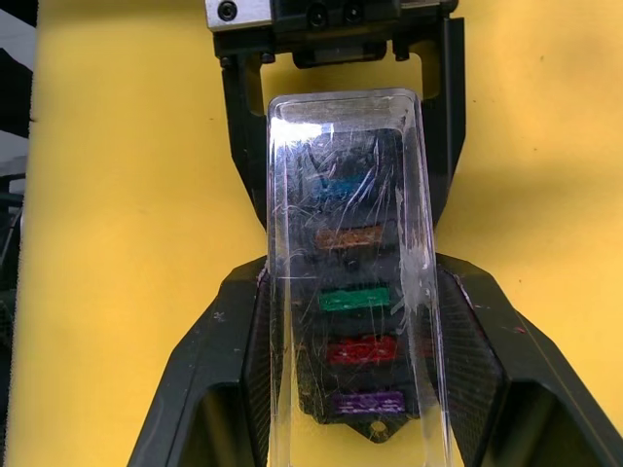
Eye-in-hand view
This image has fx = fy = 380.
measured depth of the purple fuse at (x=375, y=403): 8.8cm
the red fuse at (x=368, y=349) end-to-end length: 1.7cm
Euclidean distance the red fuse at (x=368, y=349) to the purple fuse at (x=375, y=403): 1.2cm
